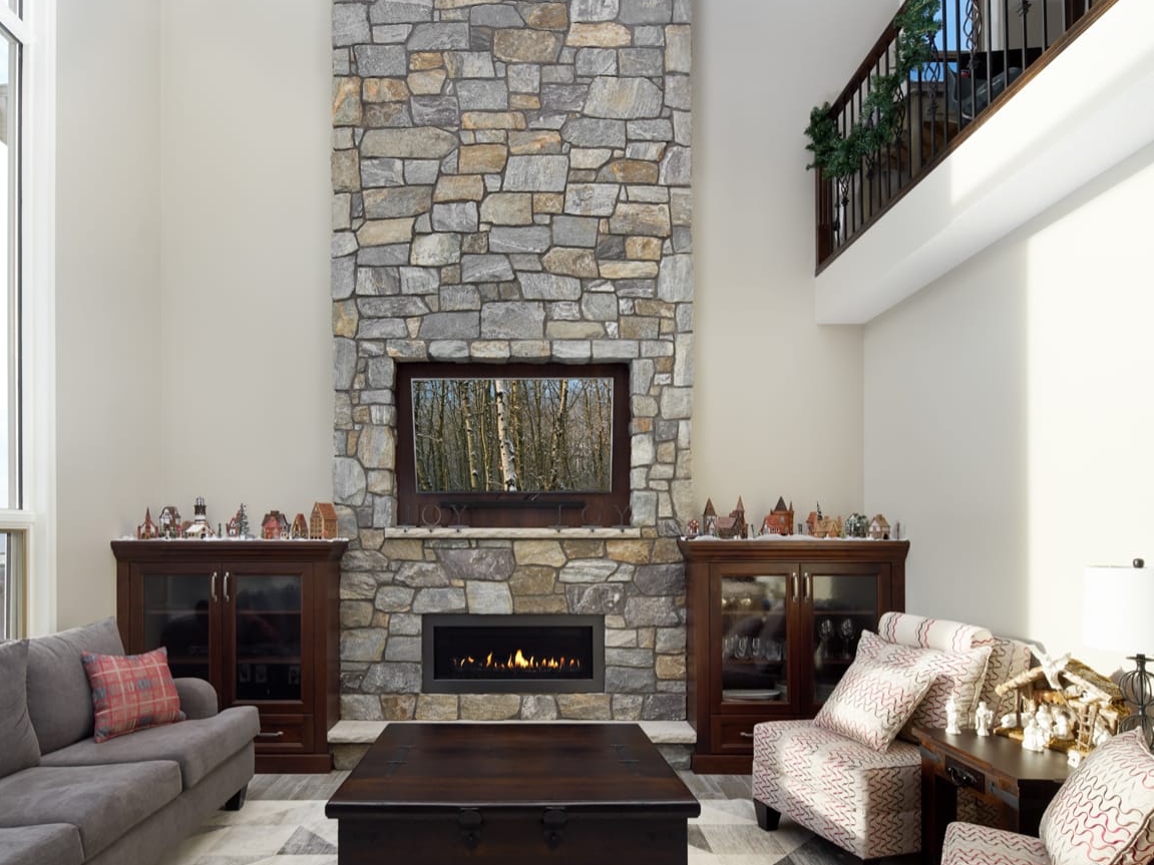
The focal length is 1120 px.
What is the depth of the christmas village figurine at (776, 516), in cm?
642.2
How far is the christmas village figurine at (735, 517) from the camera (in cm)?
633.6
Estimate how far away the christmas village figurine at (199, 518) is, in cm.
637.3
